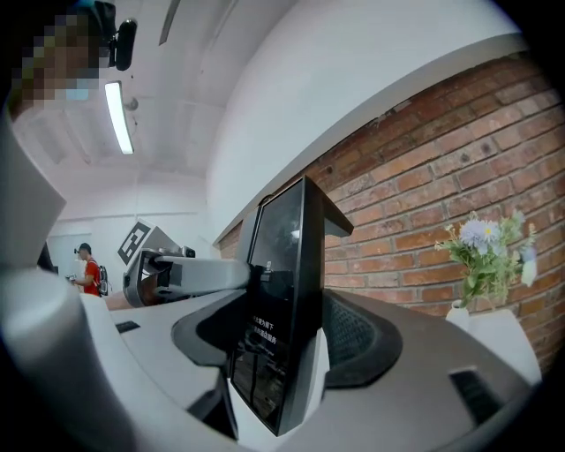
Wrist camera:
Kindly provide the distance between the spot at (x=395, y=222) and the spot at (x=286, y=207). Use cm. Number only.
41.7

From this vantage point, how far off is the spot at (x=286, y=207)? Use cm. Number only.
12.2

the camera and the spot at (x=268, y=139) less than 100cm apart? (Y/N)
Y

